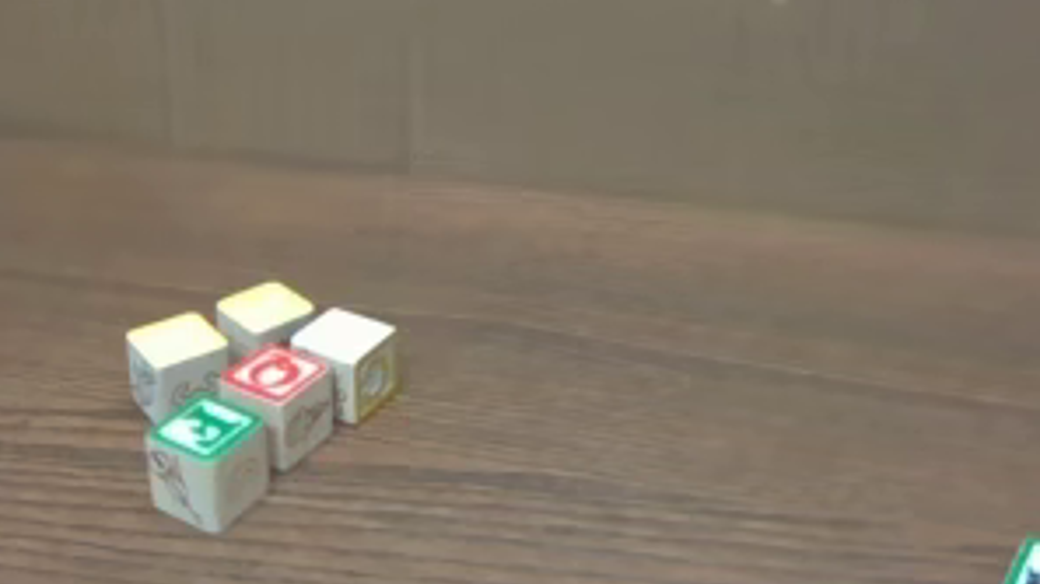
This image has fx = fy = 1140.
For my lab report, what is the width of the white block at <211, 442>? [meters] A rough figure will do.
0.04 meters
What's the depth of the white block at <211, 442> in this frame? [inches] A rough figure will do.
15 inches
